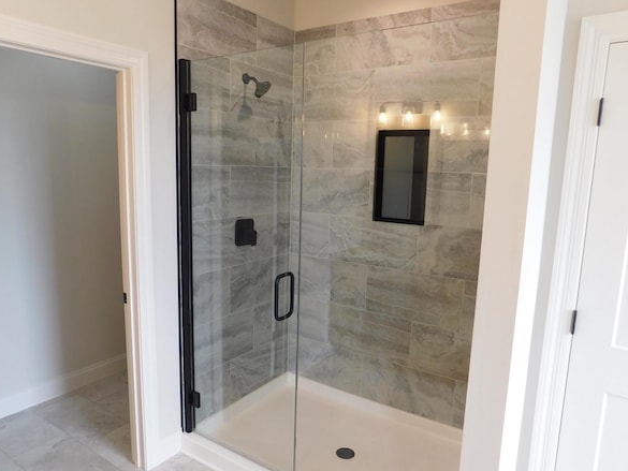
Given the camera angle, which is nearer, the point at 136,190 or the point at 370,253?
the point at 136,190

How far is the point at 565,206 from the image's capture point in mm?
1733

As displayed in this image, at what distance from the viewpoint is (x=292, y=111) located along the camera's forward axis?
2.88 m

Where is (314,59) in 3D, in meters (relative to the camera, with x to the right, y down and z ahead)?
(0.00, -1.18, 2.98)

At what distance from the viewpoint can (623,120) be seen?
1.65 metres

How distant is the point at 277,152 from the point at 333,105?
0.50 metres

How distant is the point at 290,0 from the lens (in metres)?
3.03

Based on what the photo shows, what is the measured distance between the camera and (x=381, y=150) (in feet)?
9.19

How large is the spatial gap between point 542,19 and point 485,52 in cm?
123

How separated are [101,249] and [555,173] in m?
2.98

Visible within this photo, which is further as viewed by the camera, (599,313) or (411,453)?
(411,453)

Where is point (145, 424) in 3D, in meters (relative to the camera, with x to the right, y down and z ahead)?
(-0.91, 1.02, 2.36)

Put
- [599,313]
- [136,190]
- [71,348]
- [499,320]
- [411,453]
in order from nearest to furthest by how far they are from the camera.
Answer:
1. [499,320]
2. [599,313]
3. [136,190]
4. [411,453]
5. [71,348]

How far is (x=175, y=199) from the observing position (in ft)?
7.76

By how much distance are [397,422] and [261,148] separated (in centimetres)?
198

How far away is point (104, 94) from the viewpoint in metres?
3.16

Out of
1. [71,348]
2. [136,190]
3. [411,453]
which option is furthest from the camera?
[71,348]

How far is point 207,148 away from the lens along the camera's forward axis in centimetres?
247

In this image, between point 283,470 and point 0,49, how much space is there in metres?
2.93

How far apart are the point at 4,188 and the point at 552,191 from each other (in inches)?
118

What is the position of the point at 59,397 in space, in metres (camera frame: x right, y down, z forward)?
(-1.80, 1.15, 3.09)

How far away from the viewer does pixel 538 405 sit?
6.08 feet

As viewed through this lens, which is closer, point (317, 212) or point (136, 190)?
point (136, 190)
